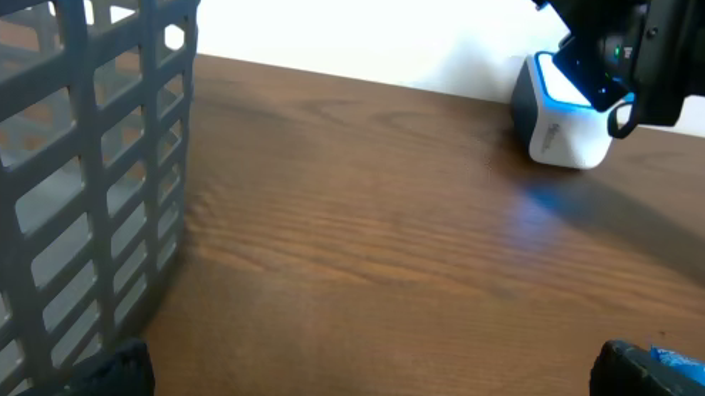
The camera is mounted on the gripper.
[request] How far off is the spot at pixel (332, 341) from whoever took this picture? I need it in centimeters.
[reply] Approximately 27.9 cm
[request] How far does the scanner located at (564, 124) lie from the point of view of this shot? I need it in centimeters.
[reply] Approximately 46.1 cm
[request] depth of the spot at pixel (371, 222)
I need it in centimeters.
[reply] Approximately 37.1 cm
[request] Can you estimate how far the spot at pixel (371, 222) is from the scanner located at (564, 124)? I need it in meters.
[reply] Approximately 0.240 m
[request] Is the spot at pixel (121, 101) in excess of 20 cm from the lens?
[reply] No
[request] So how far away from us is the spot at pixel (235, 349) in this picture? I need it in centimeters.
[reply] Approximately 26.5 cm
